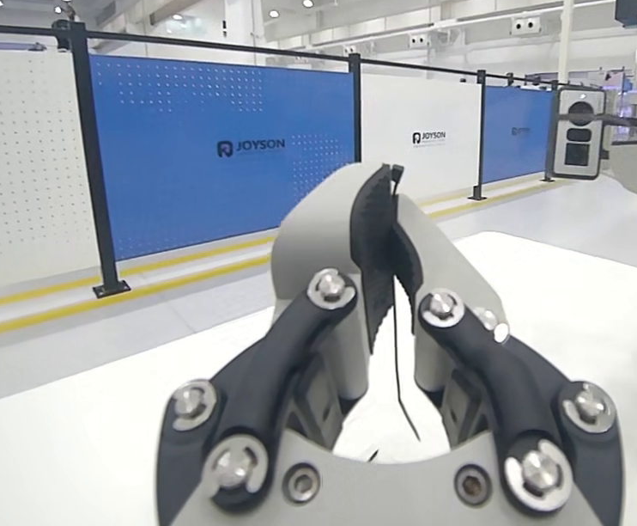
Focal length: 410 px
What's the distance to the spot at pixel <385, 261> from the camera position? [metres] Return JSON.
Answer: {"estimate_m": 0.12}
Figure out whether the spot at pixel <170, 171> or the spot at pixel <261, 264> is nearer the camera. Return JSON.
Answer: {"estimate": "spot at pixel <170, 171>"}
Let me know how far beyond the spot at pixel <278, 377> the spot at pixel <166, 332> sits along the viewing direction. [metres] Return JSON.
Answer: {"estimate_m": 1.65}
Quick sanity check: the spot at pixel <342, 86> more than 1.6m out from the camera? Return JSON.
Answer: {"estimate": true}
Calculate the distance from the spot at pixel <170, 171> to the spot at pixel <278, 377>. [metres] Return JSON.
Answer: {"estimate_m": 2.12}
